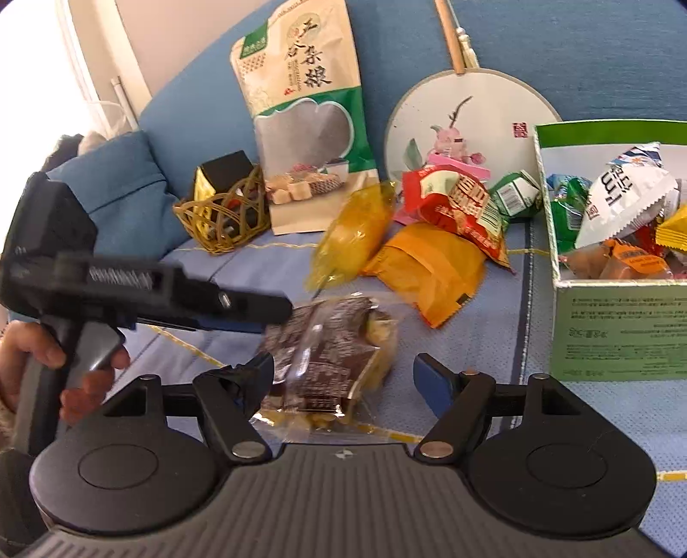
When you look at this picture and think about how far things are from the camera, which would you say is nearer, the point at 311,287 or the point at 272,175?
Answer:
point at 311,287
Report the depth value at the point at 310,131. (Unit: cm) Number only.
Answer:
30.6
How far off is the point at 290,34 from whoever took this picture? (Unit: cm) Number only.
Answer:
27.6
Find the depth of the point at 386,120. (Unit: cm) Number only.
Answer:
30.9
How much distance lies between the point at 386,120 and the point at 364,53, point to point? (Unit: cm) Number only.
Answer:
8.5
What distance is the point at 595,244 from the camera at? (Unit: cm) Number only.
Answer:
13.3
